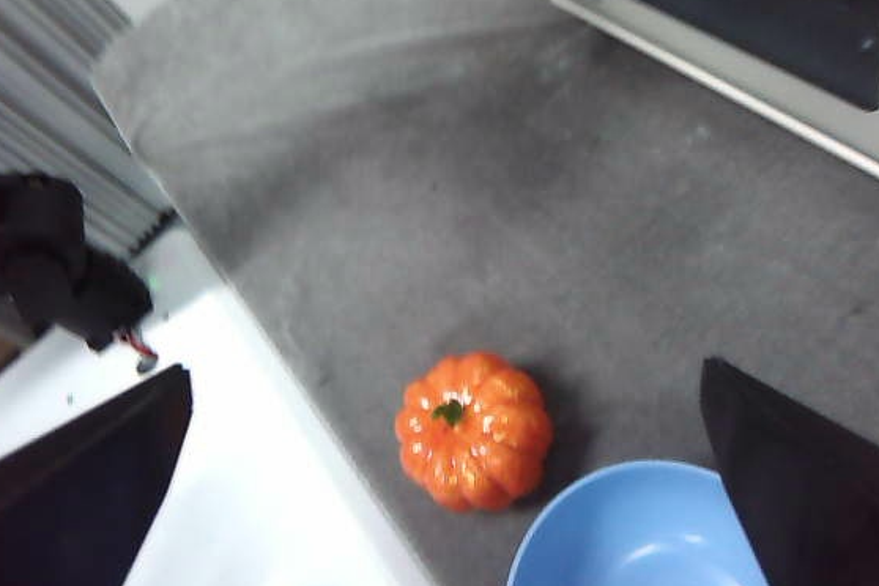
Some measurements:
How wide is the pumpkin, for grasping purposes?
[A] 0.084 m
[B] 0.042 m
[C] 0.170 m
A
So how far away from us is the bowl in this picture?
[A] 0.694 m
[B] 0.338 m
B
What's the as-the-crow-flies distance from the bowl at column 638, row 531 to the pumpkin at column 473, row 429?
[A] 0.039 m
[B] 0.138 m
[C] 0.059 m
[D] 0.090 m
D
